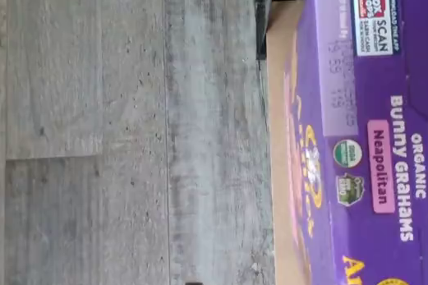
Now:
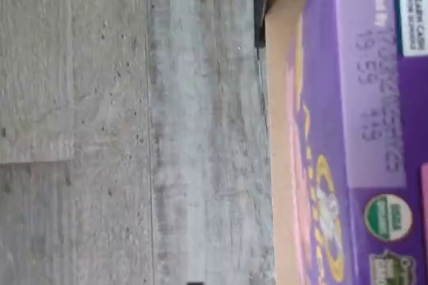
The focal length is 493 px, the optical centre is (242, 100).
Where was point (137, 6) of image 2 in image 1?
[157, 25]
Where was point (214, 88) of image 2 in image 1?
[222, 94]
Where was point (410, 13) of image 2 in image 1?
[361, 30]
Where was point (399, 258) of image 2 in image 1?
[354, 178]
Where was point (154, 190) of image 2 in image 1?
[170, 181]
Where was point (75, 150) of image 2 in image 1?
[103, 147]
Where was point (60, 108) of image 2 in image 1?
[90, 111]
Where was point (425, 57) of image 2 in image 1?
[370, 56]
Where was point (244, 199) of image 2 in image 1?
[247, 189]
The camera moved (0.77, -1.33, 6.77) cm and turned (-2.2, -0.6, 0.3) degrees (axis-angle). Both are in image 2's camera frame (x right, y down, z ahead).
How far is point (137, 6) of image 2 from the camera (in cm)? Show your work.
Same point in image 1: (157, 25)
Lens distortion: small
Without the rotation = (157, 25) rotated by (2.2, 0.6, -0.3) degrees = (161, 6)
Parallax in x = 161 - 137 = 24 px
Pixels from centre = 161 - 242 = -81 px
Depth = (focal length * move right - pixels from centre * move ahead) / parallax = (493 * 0.77 - (-81) * 6.77) / 24 = (379.61 - (-548.37)) / 24 = 927.98 / 24 = 38.7 cm
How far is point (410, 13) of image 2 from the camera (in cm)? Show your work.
Same point in image 1: (361, 30)
Lens distortion: small
Without the rotation = (361, 30) rotated by (2.2, 0.6, -0.3) degrees = (367, 10)
Parallax in x = 367 - 410 = -43 px
Pixels from centre = 367 - 242 = 125 px
Depth = (focal length * move right - pixels from centre * move ahead) / parallax = (493 * 0.77 - 125 * 6.77) / (-43) = (379.61 - 846.25) / (-43) = -466.64 / (-43) = 10.9 cm
